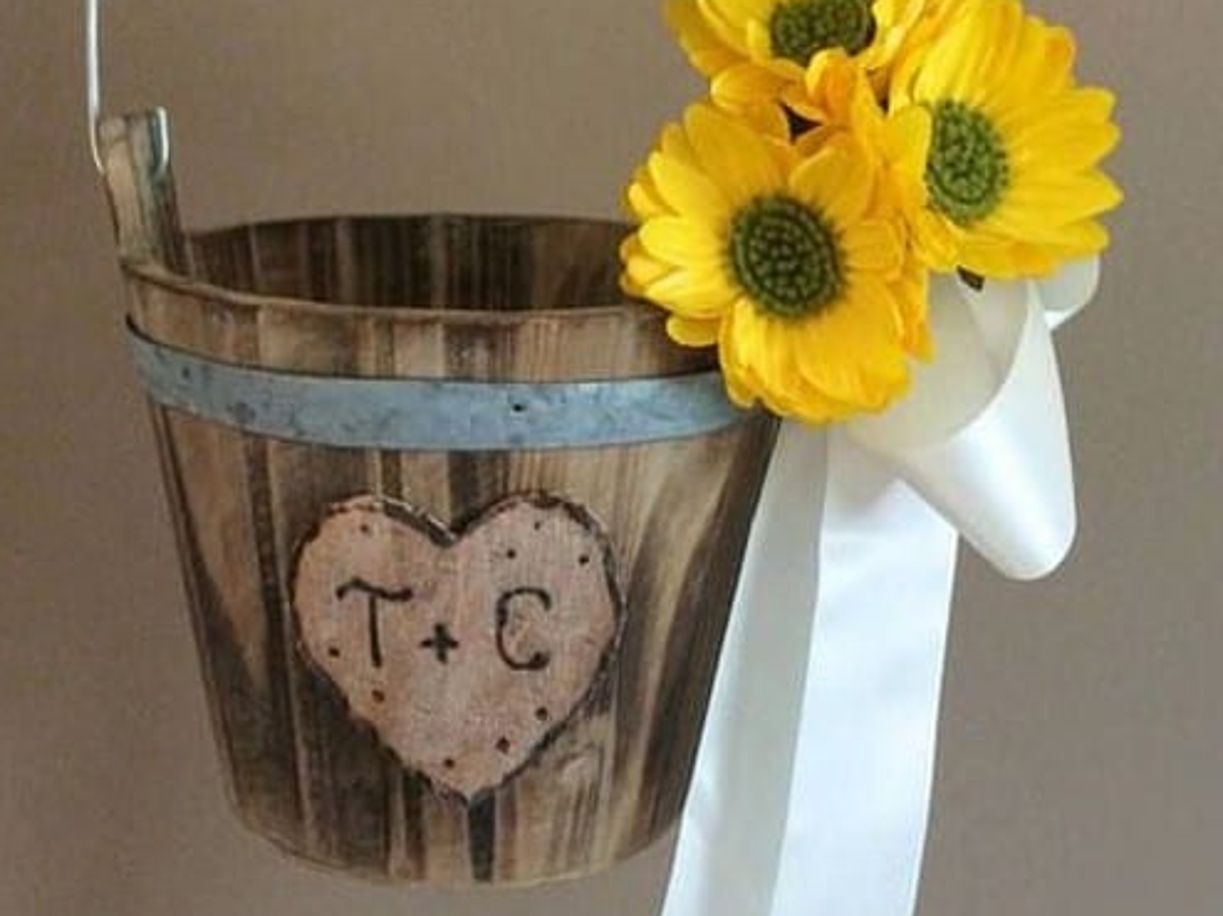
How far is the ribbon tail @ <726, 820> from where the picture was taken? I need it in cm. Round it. 75
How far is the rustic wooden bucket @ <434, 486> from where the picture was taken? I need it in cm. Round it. 69
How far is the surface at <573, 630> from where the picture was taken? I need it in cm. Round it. 71
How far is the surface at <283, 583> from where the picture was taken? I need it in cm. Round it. 71
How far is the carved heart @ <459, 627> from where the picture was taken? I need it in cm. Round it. 70
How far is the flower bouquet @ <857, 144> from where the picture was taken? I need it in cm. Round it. 68
